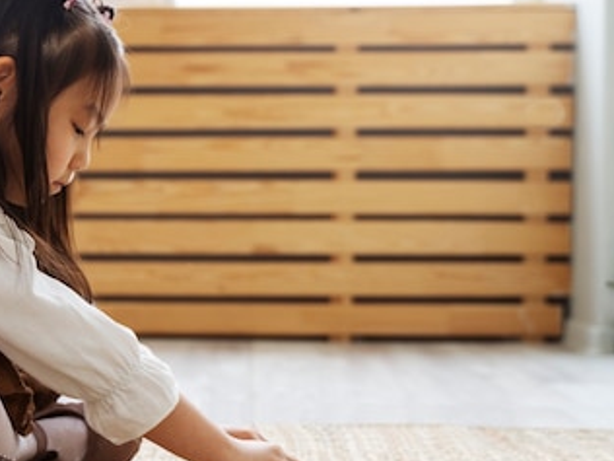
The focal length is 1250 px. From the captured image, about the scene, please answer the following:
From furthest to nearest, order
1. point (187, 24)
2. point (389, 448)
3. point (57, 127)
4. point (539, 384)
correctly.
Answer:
point (187, 24) → point (539, 384) → point (389, 448) → point (57, 127)

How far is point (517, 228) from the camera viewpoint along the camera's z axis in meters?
3.65

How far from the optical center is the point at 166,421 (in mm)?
1336

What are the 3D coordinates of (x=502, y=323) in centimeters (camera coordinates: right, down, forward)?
(56, 27, 365)

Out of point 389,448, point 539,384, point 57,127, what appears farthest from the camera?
point 539,384

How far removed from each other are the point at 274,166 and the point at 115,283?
1.88ft

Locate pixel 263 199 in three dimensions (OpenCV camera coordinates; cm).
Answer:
(-13, -9, 364)

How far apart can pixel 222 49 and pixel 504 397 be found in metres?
1.54

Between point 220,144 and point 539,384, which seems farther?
point 220,144

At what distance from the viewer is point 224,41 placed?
3.62 metres

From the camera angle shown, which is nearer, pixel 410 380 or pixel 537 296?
pixel 410 380

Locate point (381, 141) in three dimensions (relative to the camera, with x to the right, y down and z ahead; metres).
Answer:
(0.21, -0.26, 3.64)

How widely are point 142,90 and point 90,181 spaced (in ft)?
1.00

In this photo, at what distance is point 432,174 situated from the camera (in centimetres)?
368

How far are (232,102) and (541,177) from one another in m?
0.91

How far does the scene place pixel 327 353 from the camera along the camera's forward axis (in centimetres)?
334

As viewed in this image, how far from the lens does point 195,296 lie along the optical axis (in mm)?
3637

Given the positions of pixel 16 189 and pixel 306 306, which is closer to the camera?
pixel 16 189

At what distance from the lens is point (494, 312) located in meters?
3.64

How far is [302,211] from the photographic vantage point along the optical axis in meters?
3.64

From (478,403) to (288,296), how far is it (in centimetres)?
128

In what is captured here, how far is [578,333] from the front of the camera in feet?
11.5

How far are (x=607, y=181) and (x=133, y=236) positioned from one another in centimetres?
132
